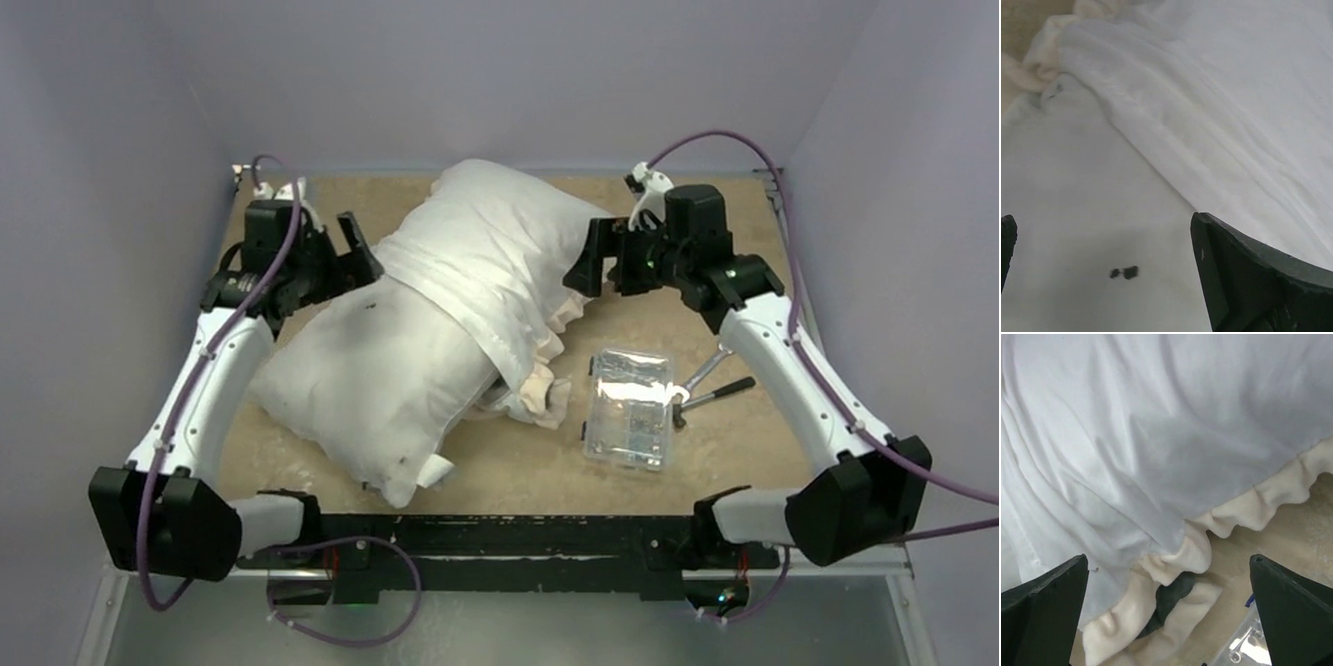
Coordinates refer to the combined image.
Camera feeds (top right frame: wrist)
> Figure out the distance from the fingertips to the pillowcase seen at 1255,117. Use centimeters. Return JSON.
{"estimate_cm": 12.9}
